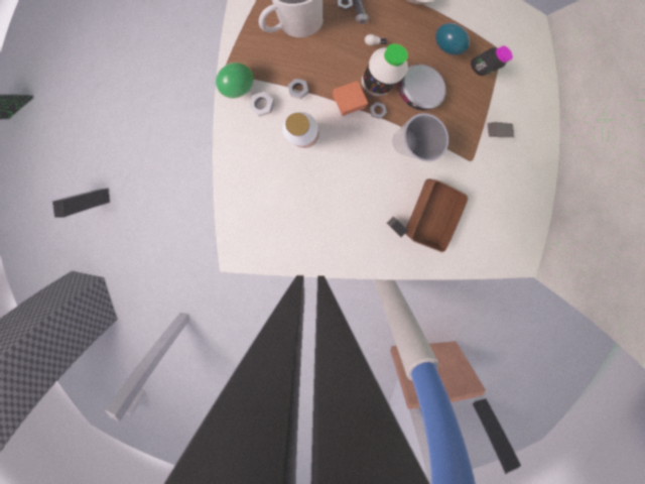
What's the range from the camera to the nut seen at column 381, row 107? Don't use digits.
Thirty-nine centimetres
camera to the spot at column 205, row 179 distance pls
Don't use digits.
One hundred ten centimetres
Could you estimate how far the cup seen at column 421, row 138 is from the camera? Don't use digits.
Thirty-nine centimetres
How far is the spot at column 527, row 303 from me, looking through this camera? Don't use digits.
One hundred thirty-three centimetres
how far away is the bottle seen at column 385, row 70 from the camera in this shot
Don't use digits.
Twenty-eight centimetres
